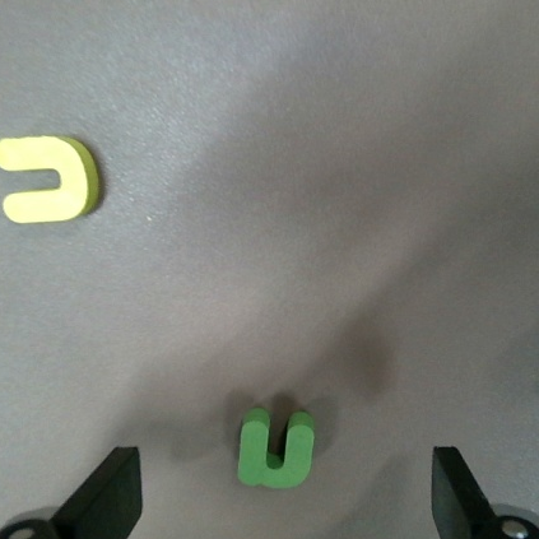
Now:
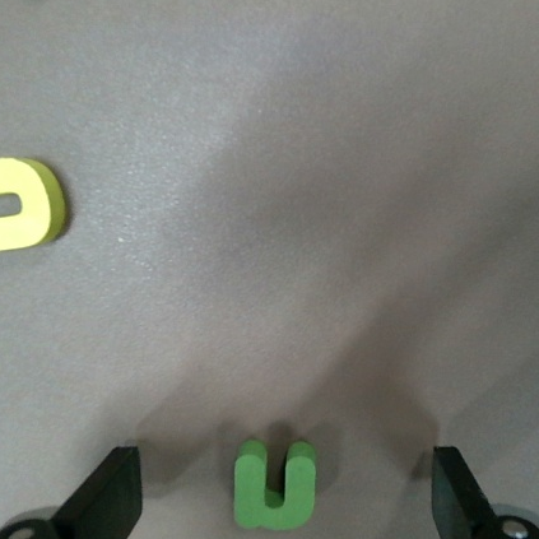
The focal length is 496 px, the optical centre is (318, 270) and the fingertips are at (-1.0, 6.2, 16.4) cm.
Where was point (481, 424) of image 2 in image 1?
[462, 407]
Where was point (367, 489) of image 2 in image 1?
[357, 457]
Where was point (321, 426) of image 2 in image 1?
[320, 399]
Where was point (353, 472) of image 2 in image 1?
[346, 441]
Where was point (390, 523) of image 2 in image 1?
[375, 487]
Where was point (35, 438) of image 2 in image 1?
[57, 395]
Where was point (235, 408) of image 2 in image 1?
[243, 378]
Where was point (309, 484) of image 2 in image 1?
[307, 450]
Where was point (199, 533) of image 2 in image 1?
[203, 488]
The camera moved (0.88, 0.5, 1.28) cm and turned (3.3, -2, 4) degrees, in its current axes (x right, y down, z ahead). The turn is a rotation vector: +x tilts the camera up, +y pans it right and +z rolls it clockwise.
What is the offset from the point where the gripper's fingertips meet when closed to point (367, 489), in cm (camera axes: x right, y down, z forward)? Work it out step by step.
Same point in image 1: (357, 457)
Lens distortion: small
Corrected for the turn = (357, 457) rotated by (-3.3, 2, -4) degrees = (390, 487)
Disparity in x = 390 - 367 = 23 px
Pixels from centre = 390 - 318 = 72 px
Depth = (focal length * move right - pixels from centre * move ahead) / disparity = (496 * 0.88 - 72 * 1.28) / 23 = (436.48 - 92.16) / 23 = 344.32 / 23 = 15.0 cm
Right of the camera = (x - centre x) * depth / focal length = (367 - 318) * 15.0 / 496 = 1.5 cm
Down from the camera = (y - centre y) * depth / focal length = (489 - 270) * 15.0 / 496 = 6.6 cm
From the fingertips = (right, down, depth) - fingertips = (1.5, 6.6, 15.0) - (-1.0, 6.2, 16.4) = (2.5, 0.4, -1.4) cm
If I closed now, would that point be between the fingertips? maybe
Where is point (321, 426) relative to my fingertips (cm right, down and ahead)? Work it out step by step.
Same point in image 1: (320, 399)
Lens distortion: small
Corrected for the turn = (320, 399) rotated by (-3.3, 2, -4) degrees = (348, 429)
Disparity in x = 348 - 321 = 27 px
Pixels from centre = 348 - 318 = 30 px
Depth = (focal length * move right - pixels from centre * move ahead) / disparity = (496 * 0.88 - 30 * 1.28) / 27 = (436.48 - 38.4) / 27 = 398.08 / 27 = 14.7 cm
Right of the camera = (x - centre x) * depth / focal length = (321 - 318) * 14.7 / 496 = 0.1 cm
Down from the camera = (y - centre y) * depth / focal length = (426 - 270) * 14.7 / 496 = 4.6 cm
From the fingertips = (right, down, depth) - fingertips = (0.1, 4.6, 14.7) - (-1.0, 6.2, 16.4) = (1.1, -1.6, -1.7) cm
If I closed now, would that point be between the fingertips? maybe
